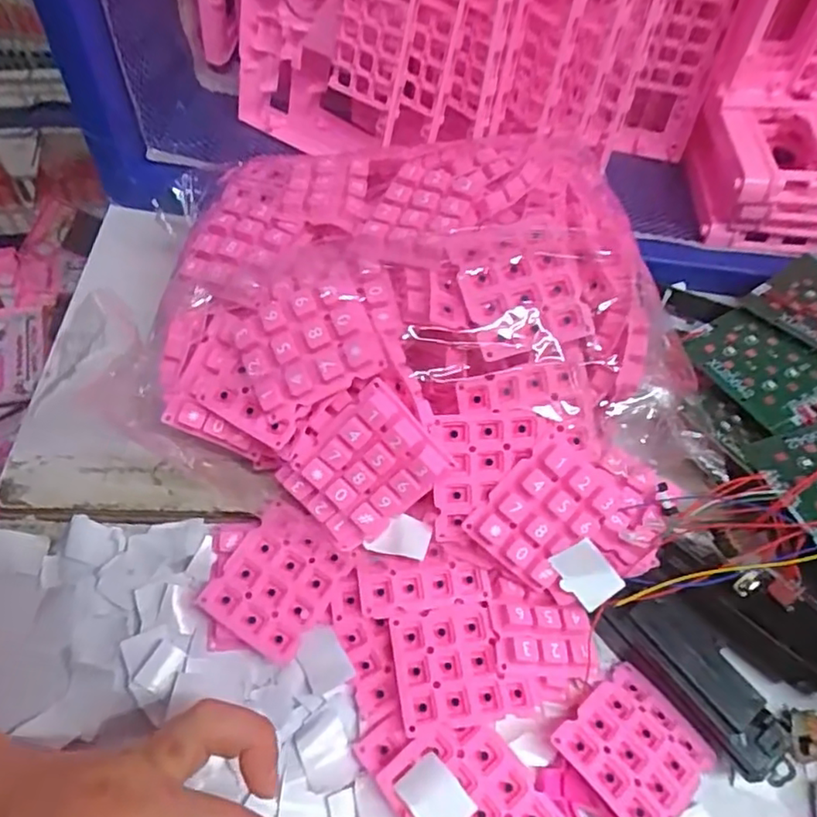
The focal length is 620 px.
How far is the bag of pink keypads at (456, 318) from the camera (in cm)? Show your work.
Edge pixels: (159, 377), (675, 335)
Real size ≈ 26.0 cm
Apparent size = √((675 − 159)² + (377 − 335)²) = 518 px
Distance = focal length × real size ÷ apparent size = 620 × 26.0 ÷ 518 = 31.1 cm
